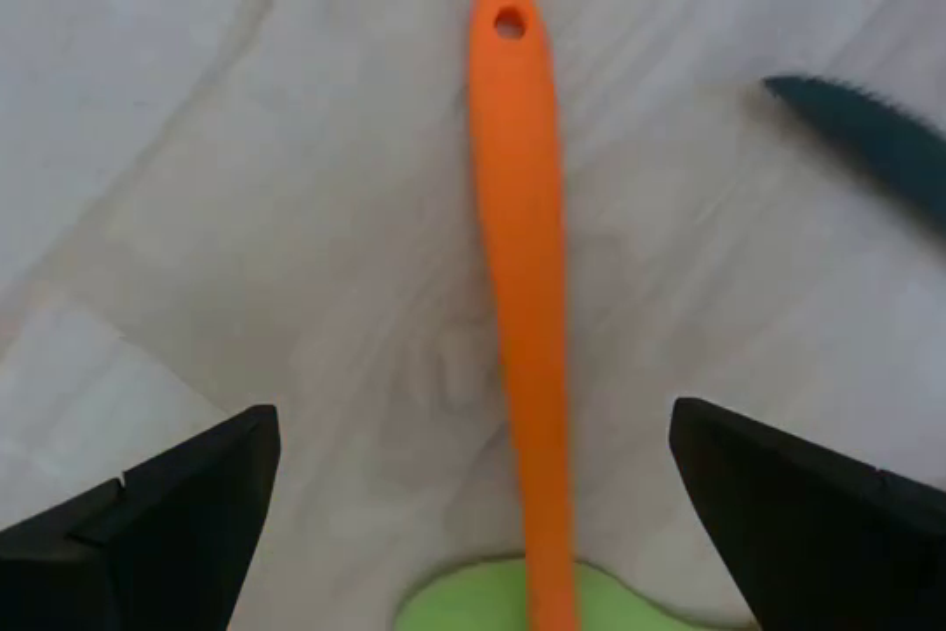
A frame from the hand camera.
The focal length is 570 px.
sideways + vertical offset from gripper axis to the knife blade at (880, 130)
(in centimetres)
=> right 8.5 centimetres; up 5.3 centimetres
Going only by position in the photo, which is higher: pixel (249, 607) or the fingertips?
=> the fingertips
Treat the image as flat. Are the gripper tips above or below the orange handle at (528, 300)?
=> below
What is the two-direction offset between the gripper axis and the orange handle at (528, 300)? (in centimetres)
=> right 1.2 centimetres; up 2.0 centimetres
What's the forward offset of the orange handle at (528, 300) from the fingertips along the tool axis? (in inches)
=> 0.5 inches
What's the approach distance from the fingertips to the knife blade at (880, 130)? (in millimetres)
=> 26 millimetres
